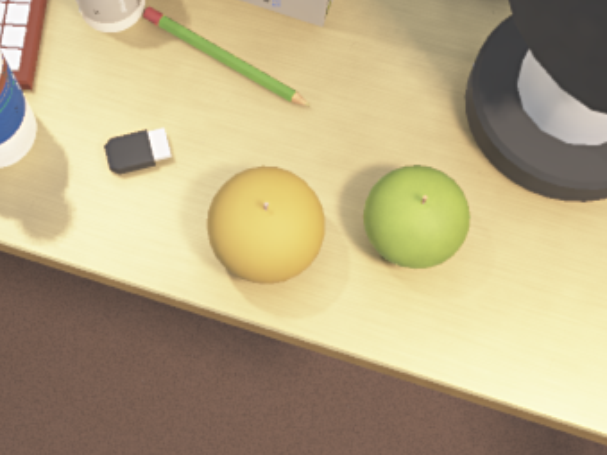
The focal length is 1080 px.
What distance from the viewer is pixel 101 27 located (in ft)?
2.61

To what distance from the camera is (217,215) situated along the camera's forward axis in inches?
27.66

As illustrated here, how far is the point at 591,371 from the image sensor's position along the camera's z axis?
0.75 m

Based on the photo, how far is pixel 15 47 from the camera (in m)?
0.78

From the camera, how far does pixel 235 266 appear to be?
70.5cm
